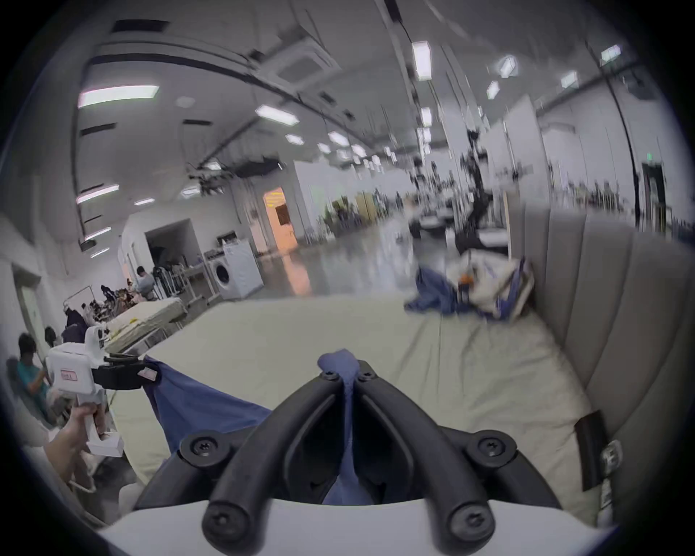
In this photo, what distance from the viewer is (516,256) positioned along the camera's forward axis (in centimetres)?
63.4

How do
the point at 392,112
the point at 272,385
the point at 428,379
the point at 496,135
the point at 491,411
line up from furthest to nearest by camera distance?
1. the point at 392,112
2. the point at 496,135
3. the point at 272,385
4. the point at 428,379
5. the point at 491,411

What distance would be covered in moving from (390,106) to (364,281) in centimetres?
716.8

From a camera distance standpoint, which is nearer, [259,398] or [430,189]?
[259,398]

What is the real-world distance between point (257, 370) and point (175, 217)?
24.642 ft

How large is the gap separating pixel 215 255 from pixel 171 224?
4594 mm

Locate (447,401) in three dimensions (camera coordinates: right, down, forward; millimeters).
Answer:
(221, 272, 367)

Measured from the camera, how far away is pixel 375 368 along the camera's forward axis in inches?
21.21

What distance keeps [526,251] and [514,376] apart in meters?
0.444

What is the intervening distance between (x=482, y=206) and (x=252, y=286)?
348.6 centimetres

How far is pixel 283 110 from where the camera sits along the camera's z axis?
346.8cm

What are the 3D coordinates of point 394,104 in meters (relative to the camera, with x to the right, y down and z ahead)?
(1.694, -6.328, 5.596)

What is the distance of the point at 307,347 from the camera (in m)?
0.710

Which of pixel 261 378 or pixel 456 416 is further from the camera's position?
pixel 261 378

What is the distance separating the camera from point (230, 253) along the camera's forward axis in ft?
9.268

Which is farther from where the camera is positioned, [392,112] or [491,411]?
[392,112]

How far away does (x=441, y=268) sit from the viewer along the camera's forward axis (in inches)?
90.52

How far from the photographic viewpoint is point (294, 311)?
102.7 centimetres

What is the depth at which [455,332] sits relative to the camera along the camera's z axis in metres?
0.579

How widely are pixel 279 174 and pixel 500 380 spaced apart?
26.033 ft

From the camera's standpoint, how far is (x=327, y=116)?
15.591 feet

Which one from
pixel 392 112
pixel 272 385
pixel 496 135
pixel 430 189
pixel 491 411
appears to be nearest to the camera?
pixel 491 411

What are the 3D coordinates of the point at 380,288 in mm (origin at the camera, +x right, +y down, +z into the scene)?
(361, 111, 2239)
